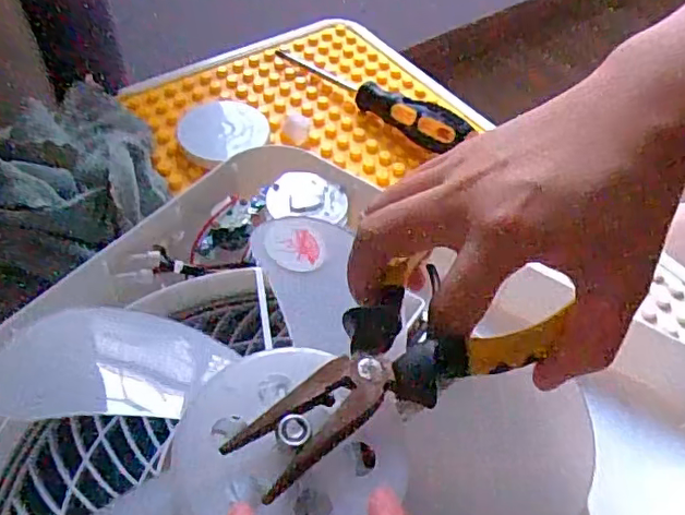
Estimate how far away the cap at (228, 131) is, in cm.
46.8
